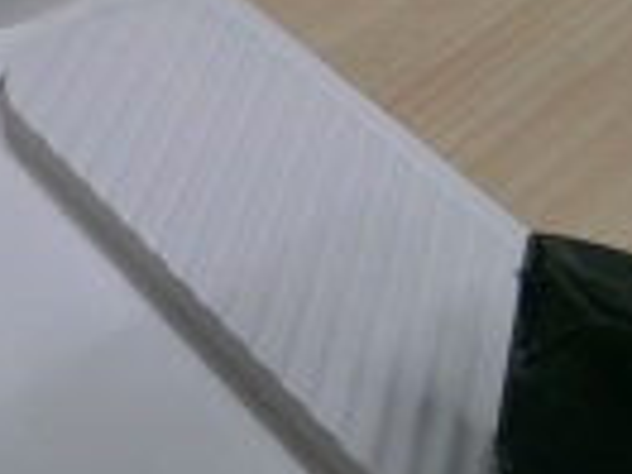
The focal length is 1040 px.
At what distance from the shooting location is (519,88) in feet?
0.602

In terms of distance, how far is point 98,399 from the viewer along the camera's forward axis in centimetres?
11.3

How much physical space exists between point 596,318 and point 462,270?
3.6 centimetres

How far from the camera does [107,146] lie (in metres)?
0.131

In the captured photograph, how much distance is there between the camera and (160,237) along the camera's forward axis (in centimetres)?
12.5

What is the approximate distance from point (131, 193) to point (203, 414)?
29 millimetres

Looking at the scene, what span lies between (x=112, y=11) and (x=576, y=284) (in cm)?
8.4

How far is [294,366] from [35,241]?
0.034 meters

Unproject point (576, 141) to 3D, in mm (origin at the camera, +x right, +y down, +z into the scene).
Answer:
(40, -15, 179)

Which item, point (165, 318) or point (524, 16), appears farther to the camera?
point (524, 16)

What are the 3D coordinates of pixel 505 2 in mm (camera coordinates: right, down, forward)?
(32, -42, 199)

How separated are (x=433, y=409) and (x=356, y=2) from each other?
96 millimetres

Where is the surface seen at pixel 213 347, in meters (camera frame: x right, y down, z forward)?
(-0.012, 0.013, 0.121)

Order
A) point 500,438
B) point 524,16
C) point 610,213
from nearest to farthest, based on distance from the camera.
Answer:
point 500,438
point 610,213
point 524,16

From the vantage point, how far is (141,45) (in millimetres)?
145

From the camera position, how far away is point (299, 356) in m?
0.120

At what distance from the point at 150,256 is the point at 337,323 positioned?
0.91 inches

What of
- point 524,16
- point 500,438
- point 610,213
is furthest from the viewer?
point 524,16

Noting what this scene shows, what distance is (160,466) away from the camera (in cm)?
11.1

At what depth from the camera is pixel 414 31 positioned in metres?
0.187

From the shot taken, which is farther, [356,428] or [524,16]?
[524,16]

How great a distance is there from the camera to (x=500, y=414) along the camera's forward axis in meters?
0.107

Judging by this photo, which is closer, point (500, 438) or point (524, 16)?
point (500, 438)
